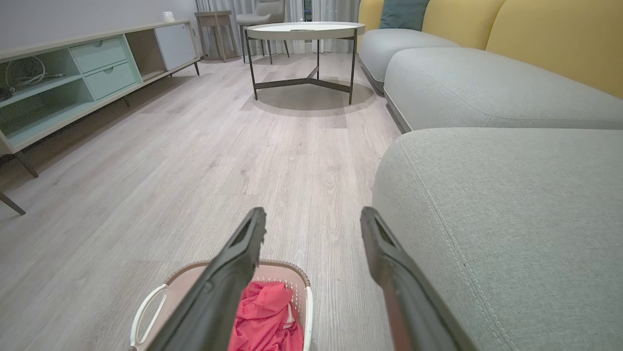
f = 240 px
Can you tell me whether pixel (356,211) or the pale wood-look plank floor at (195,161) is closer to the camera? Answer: Pixel (356,211), by the look of it.
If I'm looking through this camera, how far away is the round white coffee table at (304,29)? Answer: Estimated at 1.62 metres.
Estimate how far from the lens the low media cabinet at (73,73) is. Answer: I'd estimate 1.32 metres.
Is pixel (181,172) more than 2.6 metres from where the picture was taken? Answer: no
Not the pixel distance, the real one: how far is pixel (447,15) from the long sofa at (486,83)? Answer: 1.73 metres or so.
